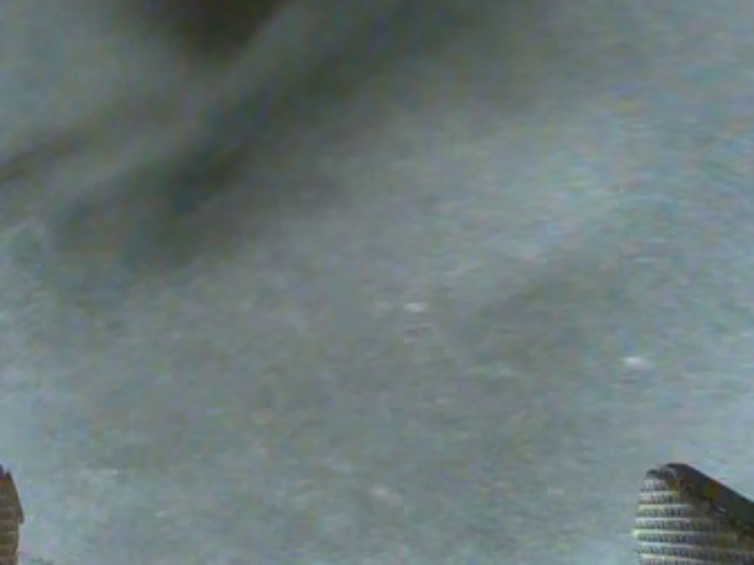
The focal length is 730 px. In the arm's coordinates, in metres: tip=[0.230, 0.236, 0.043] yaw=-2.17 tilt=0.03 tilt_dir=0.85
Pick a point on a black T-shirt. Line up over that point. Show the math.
Black T-shirt: pixel (624, 229)
Where the gripper would land: (335, 302)
Offset right in the picture ≈ 0.053 m
Offset up in the picture ≈ 0.017 m
Picture right, in the arm's axes = (cos(yaw), sin(yaw)) = (cos(-2.17), sin(-2.17)) = (-0.564, -0.826)
Picture up, in the arm's axes = (-sin(yaw), cos(yaw)) = (0.826, -0.564)
Move = offset right × picture right + offset up × picture up = 0.053 × (-0.564, -0.826) + 0.017 × (0.826, -0.564) = (-0.016, -0.053) m
Target = tip + move = (0.230, 0.236) + (-0.016, -0.053) = (0.214, 0.183) m
Length of the move = √((-0.016)² + (-0.053)²) = 0.055 m
Lined up to begin with (within 0.02 m)? 0.055 ≥ 0.02, so no
